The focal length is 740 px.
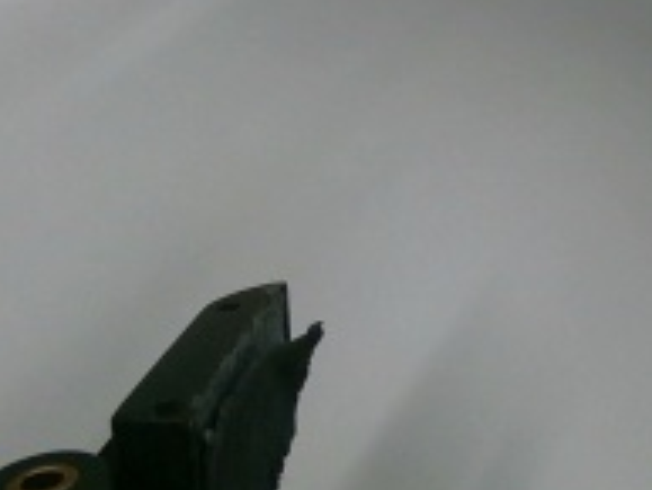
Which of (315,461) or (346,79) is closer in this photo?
(315,461)

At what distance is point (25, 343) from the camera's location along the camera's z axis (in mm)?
201

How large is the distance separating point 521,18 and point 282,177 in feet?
0.413

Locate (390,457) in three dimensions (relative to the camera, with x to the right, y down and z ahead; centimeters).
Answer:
(1.7, 5.4, 18.4)

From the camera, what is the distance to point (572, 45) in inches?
11.09

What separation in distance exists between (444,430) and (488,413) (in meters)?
0.013

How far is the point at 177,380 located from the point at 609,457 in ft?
0.480

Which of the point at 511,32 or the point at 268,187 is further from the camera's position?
the point at 511,32

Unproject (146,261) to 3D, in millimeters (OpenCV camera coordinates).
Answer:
(-49, 5, 216)

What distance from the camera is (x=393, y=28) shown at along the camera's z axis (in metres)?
0.280

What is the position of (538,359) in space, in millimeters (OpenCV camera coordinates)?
(61, 33, 201)

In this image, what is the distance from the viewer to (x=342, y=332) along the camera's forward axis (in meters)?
0.205

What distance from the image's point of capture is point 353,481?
0.180m

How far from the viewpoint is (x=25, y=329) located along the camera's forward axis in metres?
0.203

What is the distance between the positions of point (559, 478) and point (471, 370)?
37 mm

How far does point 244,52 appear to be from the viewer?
0.268m

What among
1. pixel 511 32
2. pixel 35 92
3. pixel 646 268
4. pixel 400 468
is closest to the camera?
pixel 400 468

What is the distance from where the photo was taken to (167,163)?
0.237 meters

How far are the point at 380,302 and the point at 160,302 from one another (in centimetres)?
6.0

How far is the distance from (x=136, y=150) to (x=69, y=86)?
0.116 feet

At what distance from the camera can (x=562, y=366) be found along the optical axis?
0.657ft

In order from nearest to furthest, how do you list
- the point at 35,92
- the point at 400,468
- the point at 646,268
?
1. the point at 400,468
2. the point at 646,268
3. the point at 35,92

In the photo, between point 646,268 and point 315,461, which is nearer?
point 315,461
